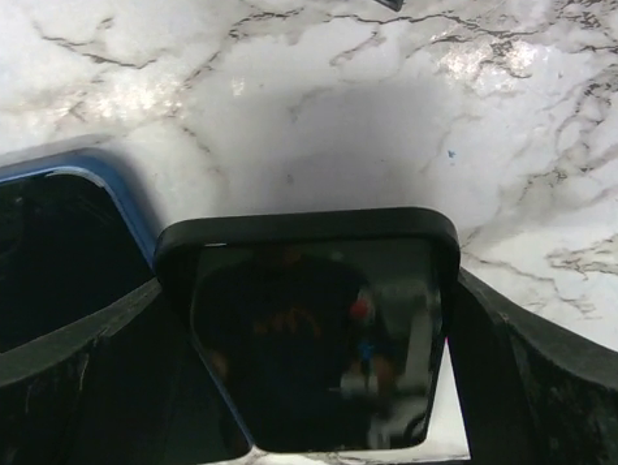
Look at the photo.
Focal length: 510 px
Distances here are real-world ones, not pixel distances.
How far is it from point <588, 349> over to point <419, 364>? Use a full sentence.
As the crow flies, point <588, 349> to point <419, 364> is 7.1 centimetres.
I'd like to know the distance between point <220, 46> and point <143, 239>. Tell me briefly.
Straight-line distance, point <220, 46> to point <143, 239>: 6.3 centimetres.
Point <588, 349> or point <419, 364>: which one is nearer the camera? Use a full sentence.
Of point <588, 349> and point <419, 364>, the shallower in depth is point <588, 349>.
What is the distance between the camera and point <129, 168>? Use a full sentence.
The estimated depth of point <129, 168> from the camera is 15.5 centimetres.
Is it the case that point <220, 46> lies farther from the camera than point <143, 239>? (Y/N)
N.
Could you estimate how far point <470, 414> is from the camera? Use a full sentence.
The distance from the camera to point <470, 414> is 11.9 centimetres.
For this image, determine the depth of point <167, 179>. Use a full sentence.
Point <167, 179> lies at roughly 15.7 centimetres from the camera.
